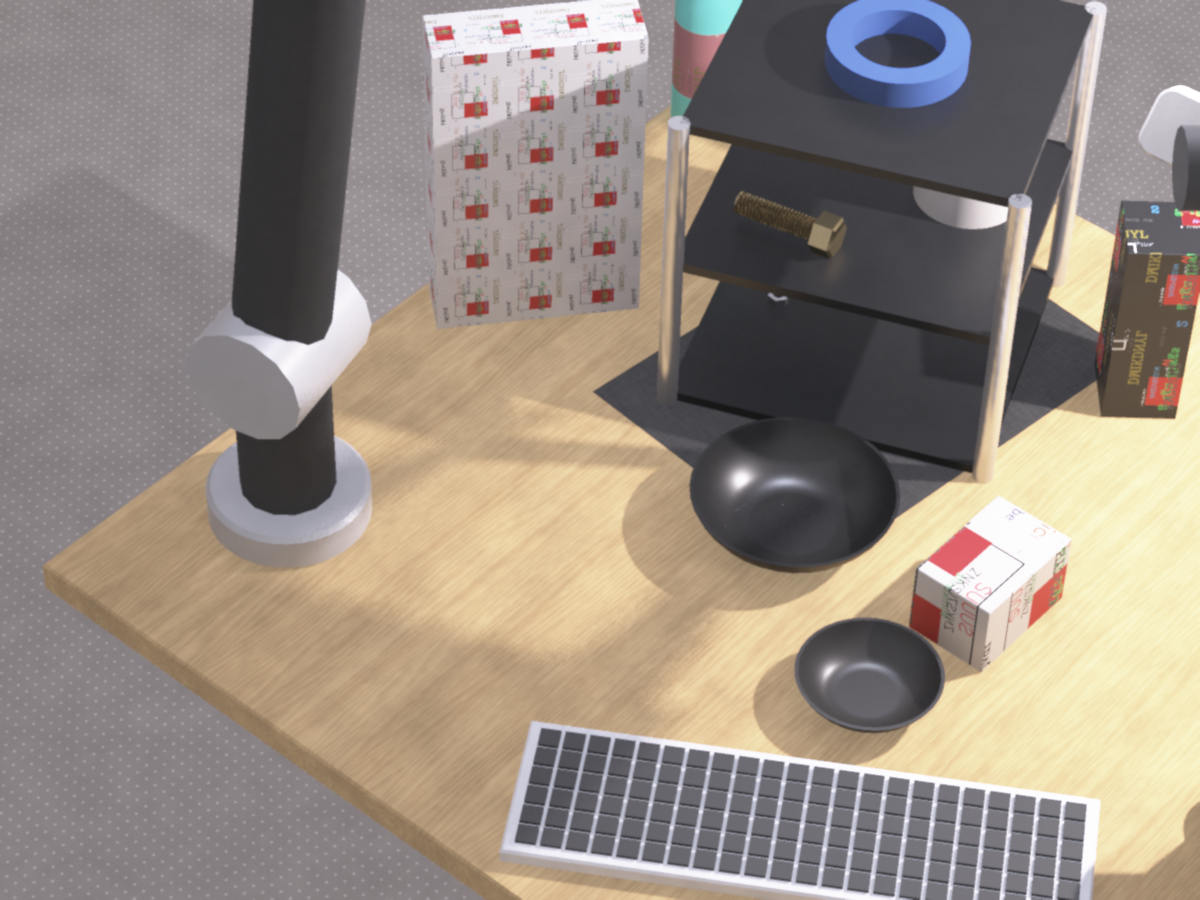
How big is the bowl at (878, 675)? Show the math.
Physical span ≈ 11.6 cm
Endpoints: (794, 675), (944, 675)
Apparent span = 944 - 794 = 150 px
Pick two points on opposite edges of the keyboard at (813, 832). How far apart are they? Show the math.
Physical span ≈ 43.3 cm
Endpoints: (514, 791), (1093, 872)
Apparent span = √((1093 - 514)² + (872 - 791)²) = 585 px
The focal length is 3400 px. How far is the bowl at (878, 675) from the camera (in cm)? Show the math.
Distance from the camera = focal length × physical span / apparent span = 3400 × 11.6 / 150 = 262.9 cm
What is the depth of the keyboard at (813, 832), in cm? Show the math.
Distance from the camera = focal length × physical span / apparent span = 3400 × 43.3 / 585 = 251.7 cm
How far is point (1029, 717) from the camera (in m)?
2.628
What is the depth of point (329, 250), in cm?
253.4
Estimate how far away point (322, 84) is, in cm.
239.5
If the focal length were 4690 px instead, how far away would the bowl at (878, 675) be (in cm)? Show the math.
Distance from the camera = focal length × physical span / apparent span = 4690 × 11.6 / 150 = 362.7 cm
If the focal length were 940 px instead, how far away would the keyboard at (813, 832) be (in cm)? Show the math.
Distance from the camera = focal length × physical span / apparent span = 940 × 43.3 / 585 = 69.6 cm
